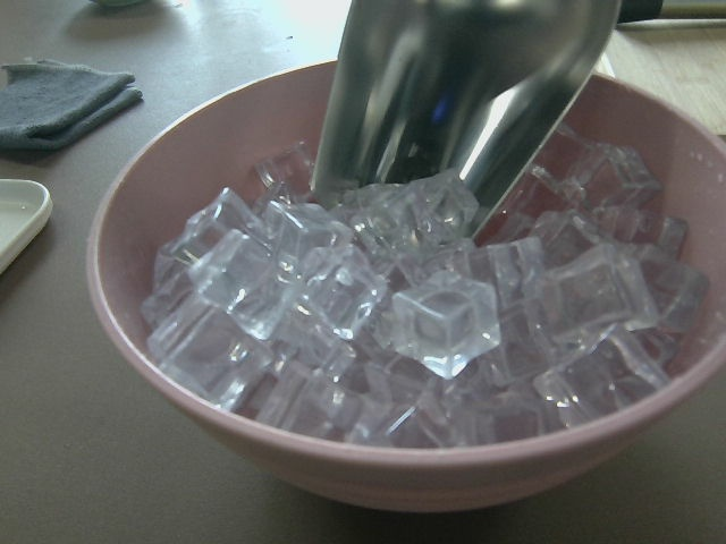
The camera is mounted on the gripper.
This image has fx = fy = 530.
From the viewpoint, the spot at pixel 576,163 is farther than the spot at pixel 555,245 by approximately 3.1 cm.
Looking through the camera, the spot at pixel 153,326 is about 15.7 cm away.
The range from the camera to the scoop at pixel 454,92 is 18.8 cm.
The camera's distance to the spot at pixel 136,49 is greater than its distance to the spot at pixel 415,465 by 42.3 cm.
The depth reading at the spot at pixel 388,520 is 18.8 cm.
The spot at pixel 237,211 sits 21.0 cm from the camera.
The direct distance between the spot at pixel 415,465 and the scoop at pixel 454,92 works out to 13.5 cm.
